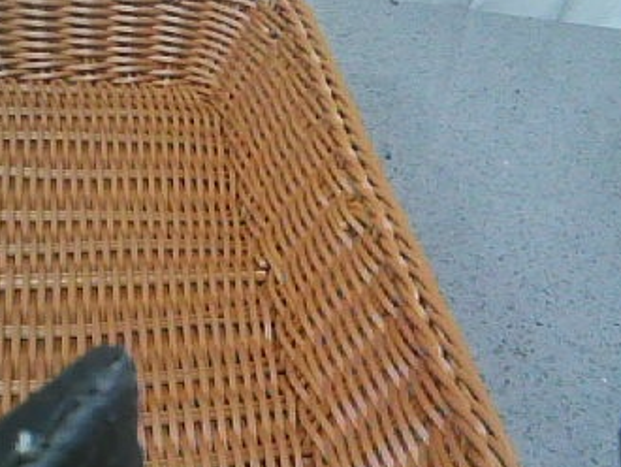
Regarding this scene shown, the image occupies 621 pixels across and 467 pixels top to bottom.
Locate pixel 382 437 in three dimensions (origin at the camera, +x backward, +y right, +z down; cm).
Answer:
(-29.3, 2.3, 6.4)

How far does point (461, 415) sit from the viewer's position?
0.890 ft

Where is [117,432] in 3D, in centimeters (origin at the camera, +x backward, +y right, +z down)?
(-10.5, -2.1, 2.2)

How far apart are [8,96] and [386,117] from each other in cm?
19.7

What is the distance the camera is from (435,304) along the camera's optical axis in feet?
0.993

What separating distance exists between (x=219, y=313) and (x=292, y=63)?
0.411 feet

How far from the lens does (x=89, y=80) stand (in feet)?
1.463

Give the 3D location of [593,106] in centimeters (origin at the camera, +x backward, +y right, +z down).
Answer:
(-58.2, 18.2, -8.1)

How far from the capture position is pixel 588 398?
1.256 feet

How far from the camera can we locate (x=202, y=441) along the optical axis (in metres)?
0.310

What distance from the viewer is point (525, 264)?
1.448 feet

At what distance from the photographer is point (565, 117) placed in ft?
1.845

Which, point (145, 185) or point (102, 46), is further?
point (102, 46)

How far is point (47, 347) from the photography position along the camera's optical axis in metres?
0.324

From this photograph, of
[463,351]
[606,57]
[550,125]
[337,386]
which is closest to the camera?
[463,351]

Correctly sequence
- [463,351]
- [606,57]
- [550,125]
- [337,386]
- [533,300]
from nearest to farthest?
[463,351] < [337,386] < [533,300] < [550,125] < [606,57]

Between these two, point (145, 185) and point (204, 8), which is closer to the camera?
point (145, 185)

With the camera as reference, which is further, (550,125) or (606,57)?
(606,57)

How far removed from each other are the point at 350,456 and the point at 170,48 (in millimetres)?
237

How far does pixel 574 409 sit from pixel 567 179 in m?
0.171

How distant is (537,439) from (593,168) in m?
0.216

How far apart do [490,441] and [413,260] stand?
73 mm

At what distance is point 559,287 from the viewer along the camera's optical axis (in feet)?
1.423
